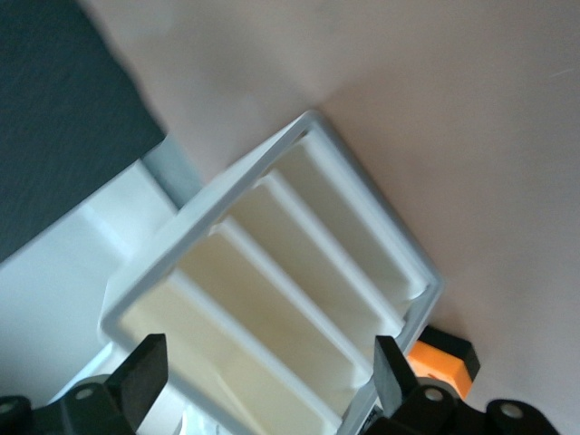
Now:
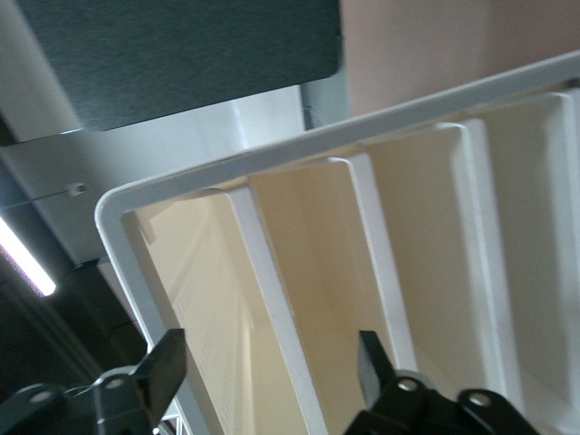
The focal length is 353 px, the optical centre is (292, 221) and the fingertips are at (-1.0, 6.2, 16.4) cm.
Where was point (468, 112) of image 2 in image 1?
[267, 167]
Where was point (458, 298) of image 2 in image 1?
[324, 264]
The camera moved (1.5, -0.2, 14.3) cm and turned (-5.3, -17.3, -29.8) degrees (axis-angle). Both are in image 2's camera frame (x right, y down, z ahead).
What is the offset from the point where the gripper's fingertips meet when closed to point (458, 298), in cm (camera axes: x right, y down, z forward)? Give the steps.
In image 1: (324, 264)
Lens distortion: small
Corrected for the turn = (324, 264) rotated by (5.3, 17.3, 29.8) degrees = (413, 273)
Parallax in x = 413 - 458 = -45 px
Pixels from centre = 413 - 292 = 121 px
Depth = (focal length × move right - pixels from centre × move ahead) / parallax = (353 × 1.5 - 121 × 14.3) / (-45) = (529.5 - 1730.3) / (-45) = -1200.8 / (-45) = 26.7 cm
Right of the camera = (x - centre x) × depth / focal length = (458 - 292) × 26.7 / 353 = 12.6 cm
Down from the camera = (y - centre y) × depth / focal length = (298 - 221) × 26.7 / 353 = 5.8 cm
From the fingertips = (right, down, depth) - fingertips = (12.6, 5.8, 26.7) - (-1.0, 6.2, 16.4) = (13.6, -0.4, 10.3) cm
Would closing now pinch that exact spot? no
